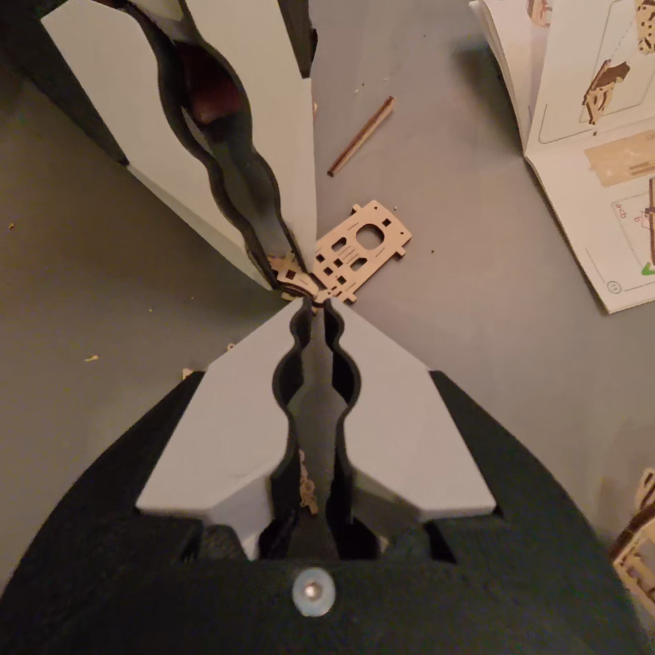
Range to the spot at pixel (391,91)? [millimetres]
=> 203 millimetres
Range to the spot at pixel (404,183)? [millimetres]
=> 189 millimetres
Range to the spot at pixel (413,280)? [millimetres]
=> 175 millimetres
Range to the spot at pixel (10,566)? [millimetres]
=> 138 millimetres
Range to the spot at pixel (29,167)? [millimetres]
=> 186 millimetres
